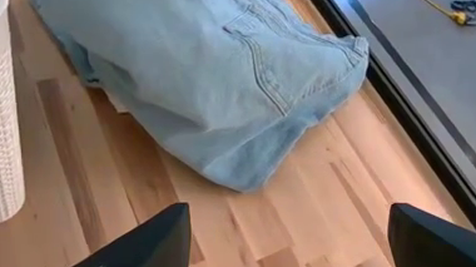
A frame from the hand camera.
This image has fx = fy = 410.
How far must I push the gripper forward so the fingertips line up with the pale blue-grey garment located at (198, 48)? Use m. Reply in plain English. Around 0.237 m to go.
sideways move needed to align with the pale blue-grey garment? Use m. Reply in plain English. About 0.061 m to the left.
Which way, up or down in the wrist camera picture, should the jaws move so they point straight at the pale blue-grey garment? Reply in plain English. It has to go up to point at the pale blue-grey garment.
